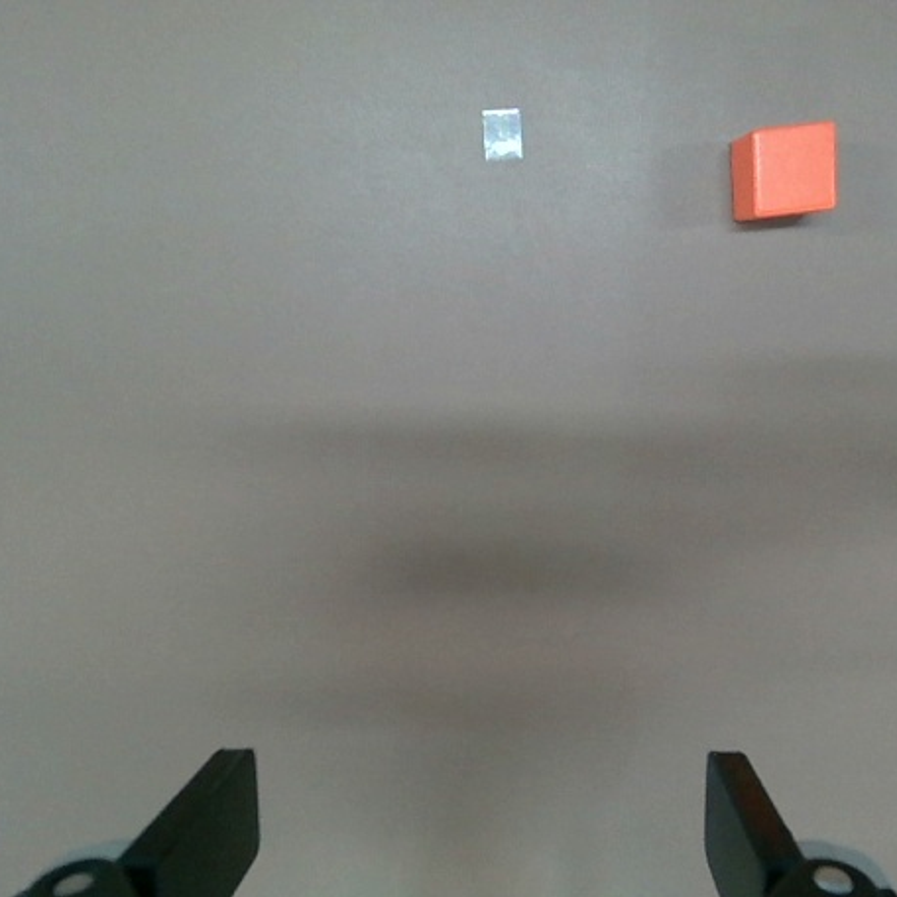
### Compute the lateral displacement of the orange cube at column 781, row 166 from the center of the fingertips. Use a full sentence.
The left/right displacement of the orange cube at column 781, row 166 relative to the tool tip is 15.8 cm right.

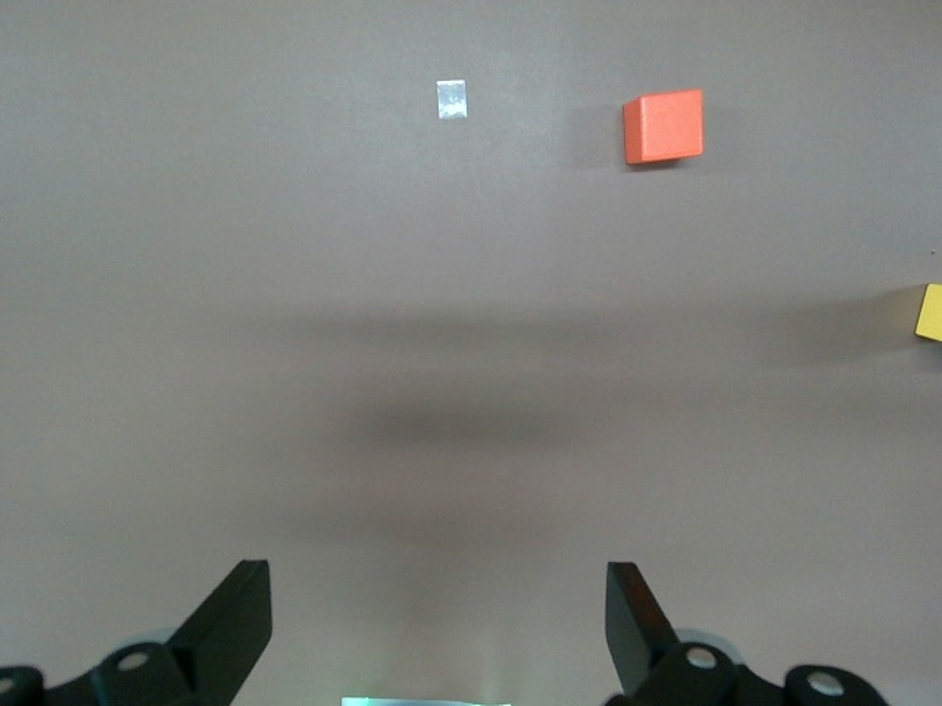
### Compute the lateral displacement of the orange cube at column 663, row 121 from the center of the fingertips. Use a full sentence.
The left/right displacement of the orange cube at column 663, row 121 relative to the tool tip is 15.7 cm right.

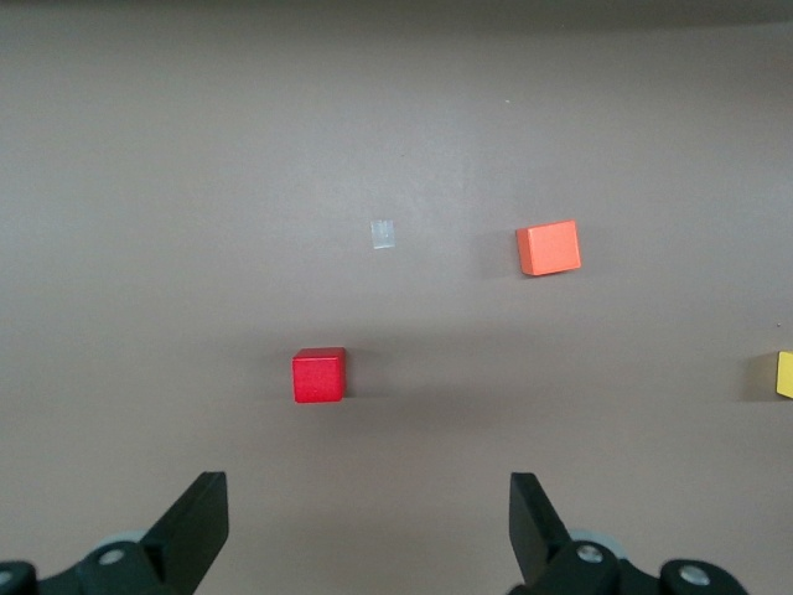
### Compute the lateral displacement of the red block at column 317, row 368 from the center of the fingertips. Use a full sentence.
The left/right displacement of the red block at column 317, row 368 relative to the tool tip is 7.1 cm left.

